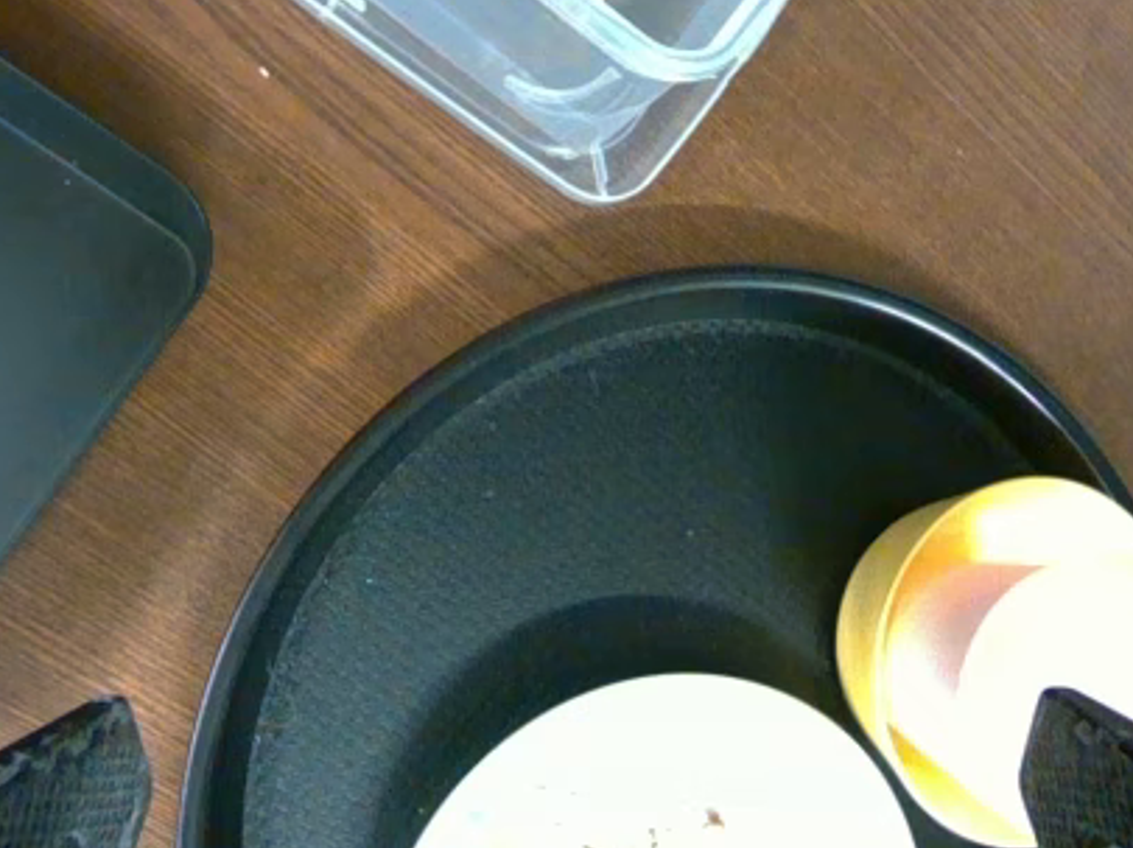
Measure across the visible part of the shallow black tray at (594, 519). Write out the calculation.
Actual size ≈ 30.2 cm
Edges: (199, 723), (1031, 378)
Size in pixels = sqrt((1031 - 199)^2 + (723 - 378)^2) = 901 px
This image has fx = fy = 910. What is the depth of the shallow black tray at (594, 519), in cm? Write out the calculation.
Depth = focal length * actual size / size in pixels = 910 * 30.2 / 901 = 30.5 cm
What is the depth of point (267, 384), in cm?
28.4
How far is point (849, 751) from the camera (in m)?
0.307
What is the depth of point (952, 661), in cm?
25.0
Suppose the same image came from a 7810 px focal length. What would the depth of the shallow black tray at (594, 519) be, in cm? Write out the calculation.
Depth = focal length * actual size / size in pixels = 7810 * 30.2 / 901 = 261.8 cm
